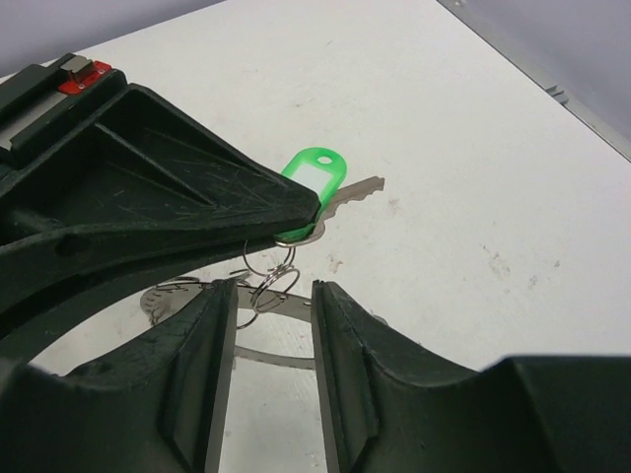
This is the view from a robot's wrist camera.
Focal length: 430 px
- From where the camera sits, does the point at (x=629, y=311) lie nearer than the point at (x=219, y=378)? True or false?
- False.
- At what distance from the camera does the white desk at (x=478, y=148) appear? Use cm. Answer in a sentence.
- In this image, the depth of the white desk at (x=478, y=148) is roughly 51.5 centimetres.
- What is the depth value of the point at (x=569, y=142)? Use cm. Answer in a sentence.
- The point at (x=569, y=142) is at a depth of 51.8 centimetres.
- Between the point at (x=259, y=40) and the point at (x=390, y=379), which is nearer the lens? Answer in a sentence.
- Between the point at (x=390, y=379) and the point at (x=259, y=40), the one that comes first in depth is the point at (x=390, y=379).
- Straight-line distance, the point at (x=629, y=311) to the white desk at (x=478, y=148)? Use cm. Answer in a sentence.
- Taking depth into account, the point at (x=629, y=311) and the white desk at (x=478, y=148) are 22.3 centimetres apart.
